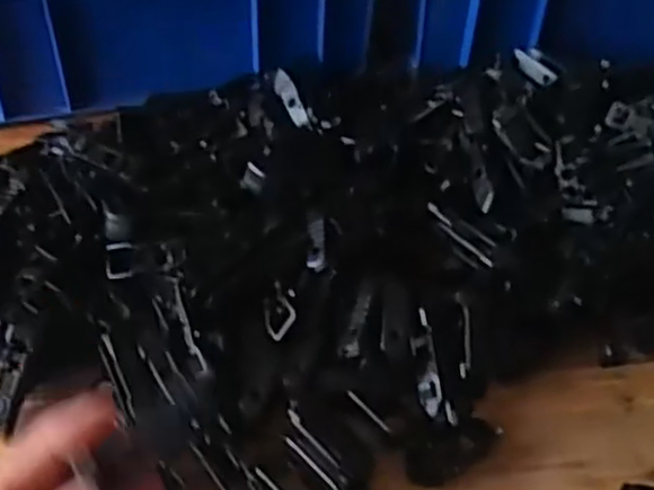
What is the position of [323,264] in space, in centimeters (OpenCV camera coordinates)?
(-0.3, 1.1, 44.4)

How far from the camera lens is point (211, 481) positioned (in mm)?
380

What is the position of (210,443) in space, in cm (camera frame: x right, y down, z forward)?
(-5.7, 9.7, 38.7)

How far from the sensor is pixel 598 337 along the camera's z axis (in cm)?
45.3

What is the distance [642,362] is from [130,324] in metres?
0.28

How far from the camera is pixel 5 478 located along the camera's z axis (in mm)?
265

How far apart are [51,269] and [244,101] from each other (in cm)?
19.9

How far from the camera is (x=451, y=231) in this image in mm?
473

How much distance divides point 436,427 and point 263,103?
27.1cm

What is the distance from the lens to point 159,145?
52.5 cm

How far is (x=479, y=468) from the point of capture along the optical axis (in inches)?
15.70

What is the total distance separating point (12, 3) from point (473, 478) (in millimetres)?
419

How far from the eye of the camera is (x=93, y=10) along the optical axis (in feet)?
1.83

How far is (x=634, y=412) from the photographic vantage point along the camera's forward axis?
0.43 metres

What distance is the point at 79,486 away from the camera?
10.37 inches

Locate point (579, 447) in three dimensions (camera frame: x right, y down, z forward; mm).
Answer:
(124, 102, 412)
